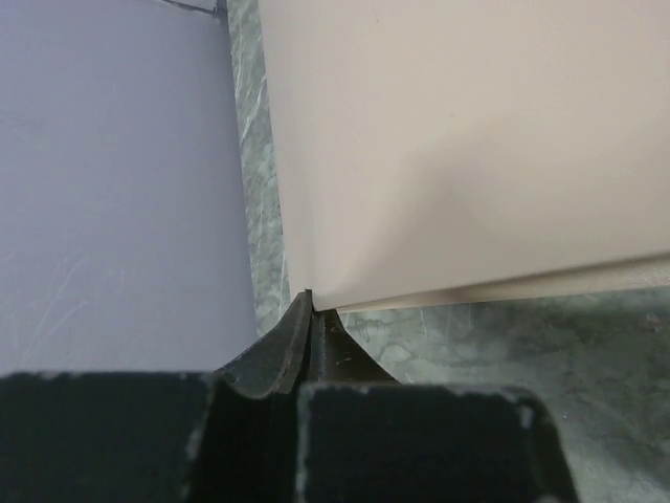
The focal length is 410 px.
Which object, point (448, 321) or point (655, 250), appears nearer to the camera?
point (655, 250)

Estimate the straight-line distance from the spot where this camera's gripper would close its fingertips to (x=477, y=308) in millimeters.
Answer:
59

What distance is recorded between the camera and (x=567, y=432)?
125 millimetres

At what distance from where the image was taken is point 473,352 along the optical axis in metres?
0.15

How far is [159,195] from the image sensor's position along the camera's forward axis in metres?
0.33

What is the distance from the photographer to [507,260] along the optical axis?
12.9cm

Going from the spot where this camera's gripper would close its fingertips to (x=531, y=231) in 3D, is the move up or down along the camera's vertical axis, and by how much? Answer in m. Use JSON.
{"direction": "up", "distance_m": 0.025}

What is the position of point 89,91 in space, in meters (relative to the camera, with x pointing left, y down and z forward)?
(0.188, -0.125, 0.312)

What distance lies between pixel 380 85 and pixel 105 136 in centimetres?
24.7

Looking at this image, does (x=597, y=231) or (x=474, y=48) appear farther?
(x=474, y=48)

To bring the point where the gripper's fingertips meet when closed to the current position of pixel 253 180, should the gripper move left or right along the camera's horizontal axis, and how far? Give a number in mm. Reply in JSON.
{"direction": "left", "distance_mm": 54}

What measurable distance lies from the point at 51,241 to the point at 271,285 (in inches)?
6.23

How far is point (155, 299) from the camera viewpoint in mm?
318

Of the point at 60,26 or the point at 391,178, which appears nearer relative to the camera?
the point at 391,178

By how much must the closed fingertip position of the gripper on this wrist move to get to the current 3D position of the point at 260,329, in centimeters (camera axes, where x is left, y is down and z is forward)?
(5.0, 4.0, 16.4)

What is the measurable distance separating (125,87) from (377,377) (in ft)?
1.12

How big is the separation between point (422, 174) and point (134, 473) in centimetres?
14.0

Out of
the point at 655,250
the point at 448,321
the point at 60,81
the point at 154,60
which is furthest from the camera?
the point at 154,60

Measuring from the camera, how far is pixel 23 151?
284mm

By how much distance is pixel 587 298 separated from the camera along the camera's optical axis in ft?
0.39

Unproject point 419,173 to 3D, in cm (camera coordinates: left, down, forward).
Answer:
(-3.2, -3.0, 15.4)

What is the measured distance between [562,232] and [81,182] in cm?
31.7

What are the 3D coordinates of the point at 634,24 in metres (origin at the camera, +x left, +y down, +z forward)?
(-0.074, -0.056, 0.099)

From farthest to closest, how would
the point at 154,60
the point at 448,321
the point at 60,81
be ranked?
the point at 154,60 → the point at 60,81 → the point at 448,321

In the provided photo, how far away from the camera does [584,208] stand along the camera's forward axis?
0.363ft

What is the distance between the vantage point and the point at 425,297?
0.17 metres

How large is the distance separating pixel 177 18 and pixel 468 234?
35.2 cm
